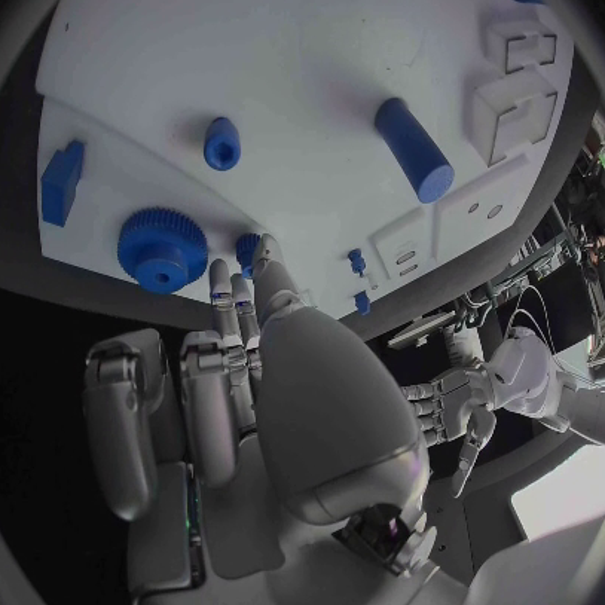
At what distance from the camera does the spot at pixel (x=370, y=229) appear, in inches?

around 5.8 in

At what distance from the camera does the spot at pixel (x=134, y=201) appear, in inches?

around 2.8 in

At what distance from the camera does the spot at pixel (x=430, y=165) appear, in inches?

around 2.6 in

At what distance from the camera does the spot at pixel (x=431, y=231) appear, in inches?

around 6.5 in

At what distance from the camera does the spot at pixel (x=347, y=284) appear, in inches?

around 8.7 in

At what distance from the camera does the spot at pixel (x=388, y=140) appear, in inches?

around 3.0 in

